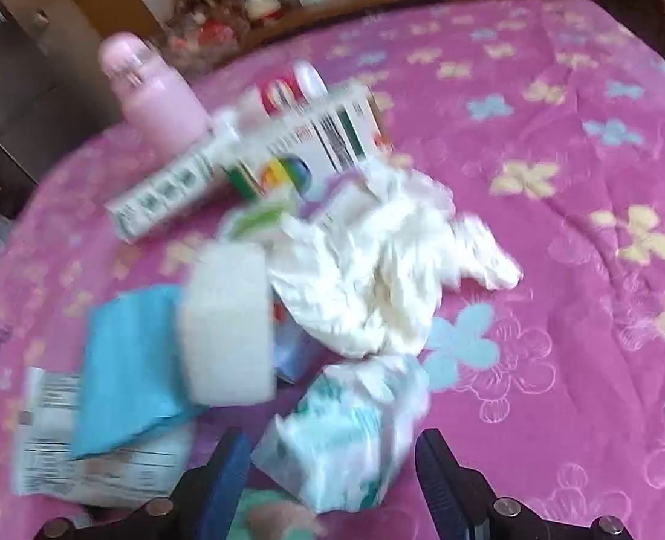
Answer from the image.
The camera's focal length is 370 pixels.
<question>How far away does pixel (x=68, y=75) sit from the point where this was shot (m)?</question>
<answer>Its depth is about 1.409 metres.</answer>
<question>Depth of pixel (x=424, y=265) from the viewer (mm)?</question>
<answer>Roughly 134 millimetres from the viewpoint.</answer>
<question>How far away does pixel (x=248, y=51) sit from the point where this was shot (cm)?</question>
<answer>Its depth is about 120.9 centimetres.</answer>
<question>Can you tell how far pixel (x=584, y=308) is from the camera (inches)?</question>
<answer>Maybe 5.1 inches.</answer>
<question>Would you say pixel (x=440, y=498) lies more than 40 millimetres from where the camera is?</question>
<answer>Yep.</answer>
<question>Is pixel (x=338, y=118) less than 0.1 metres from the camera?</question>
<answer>Nope.</answer>
